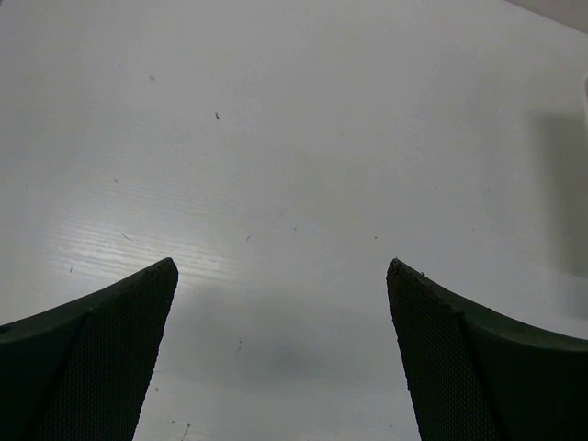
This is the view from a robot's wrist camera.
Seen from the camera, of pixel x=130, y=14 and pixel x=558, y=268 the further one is pixel x=558, y=268.
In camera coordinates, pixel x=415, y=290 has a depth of 12cm.
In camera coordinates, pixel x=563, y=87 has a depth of 52cm.
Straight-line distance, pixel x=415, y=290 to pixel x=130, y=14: 42cm.
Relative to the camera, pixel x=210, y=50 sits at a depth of 40cm.
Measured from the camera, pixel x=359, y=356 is 38cm away.
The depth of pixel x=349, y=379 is 37cm.
